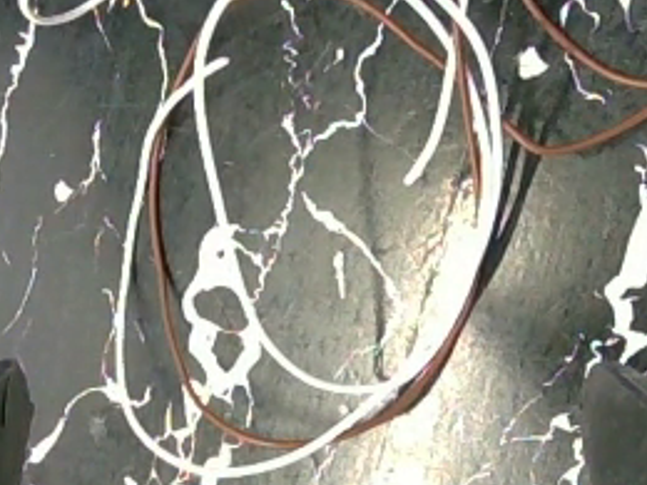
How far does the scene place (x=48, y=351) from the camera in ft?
0.91

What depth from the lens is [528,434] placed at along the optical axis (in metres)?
0.21

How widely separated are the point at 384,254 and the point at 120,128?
3.37 inches

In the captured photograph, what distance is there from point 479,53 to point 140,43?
9.5cm

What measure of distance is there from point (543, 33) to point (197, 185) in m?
0.10

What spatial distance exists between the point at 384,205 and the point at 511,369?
0.154ft

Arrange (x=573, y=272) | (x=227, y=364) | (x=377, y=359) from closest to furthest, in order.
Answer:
(x=573, y=272)
(x=377, y=359)
(x=227, y=364)

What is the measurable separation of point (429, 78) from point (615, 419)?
107 millimetres

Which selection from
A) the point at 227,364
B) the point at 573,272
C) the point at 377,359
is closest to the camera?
the point at 573,272

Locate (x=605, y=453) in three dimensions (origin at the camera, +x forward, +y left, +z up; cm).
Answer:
(13.8, -4.0, -3.0)

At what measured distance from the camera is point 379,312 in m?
0.23

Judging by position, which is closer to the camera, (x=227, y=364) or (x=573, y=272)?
(x=573, y=272)

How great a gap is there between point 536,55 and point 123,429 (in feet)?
0.48

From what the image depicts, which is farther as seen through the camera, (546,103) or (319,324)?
(319,324)

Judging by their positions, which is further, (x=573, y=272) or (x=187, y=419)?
(x=187, y=419)

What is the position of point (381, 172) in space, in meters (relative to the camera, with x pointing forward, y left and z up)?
(0.226, -0.013, 0.016)

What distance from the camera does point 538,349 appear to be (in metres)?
0.21

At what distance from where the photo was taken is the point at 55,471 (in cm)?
27.7

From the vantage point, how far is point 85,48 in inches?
10.61

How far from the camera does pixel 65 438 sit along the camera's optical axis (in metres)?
0.28

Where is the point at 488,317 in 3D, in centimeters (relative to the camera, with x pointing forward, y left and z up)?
(21.4, -3.6, -1.6)

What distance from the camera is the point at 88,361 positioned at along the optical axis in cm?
27.0

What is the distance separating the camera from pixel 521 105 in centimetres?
21.0
